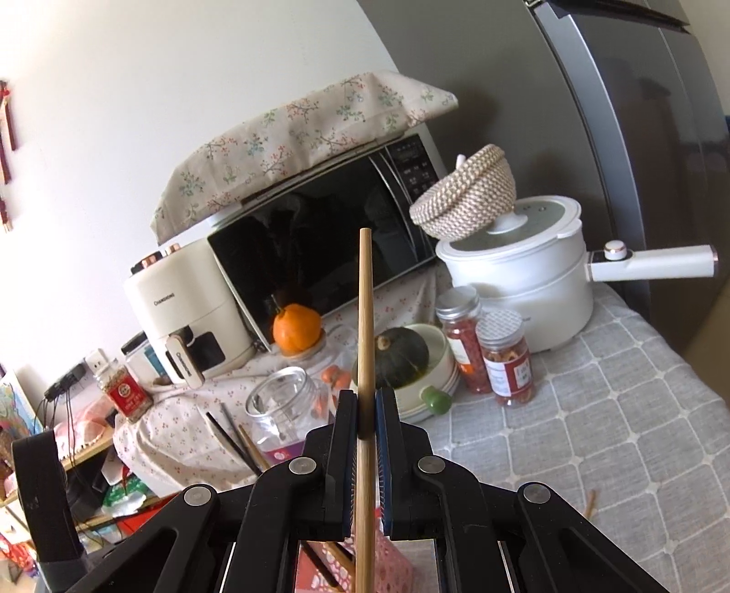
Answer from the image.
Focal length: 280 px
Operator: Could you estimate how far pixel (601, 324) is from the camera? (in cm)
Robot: 42.7 centimetres
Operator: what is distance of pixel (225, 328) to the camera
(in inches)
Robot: 26.6 inches
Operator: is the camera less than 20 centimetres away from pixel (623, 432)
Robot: no
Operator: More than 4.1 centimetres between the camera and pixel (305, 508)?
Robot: yes
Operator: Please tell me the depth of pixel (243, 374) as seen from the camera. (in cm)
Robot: 66.3 centimetres
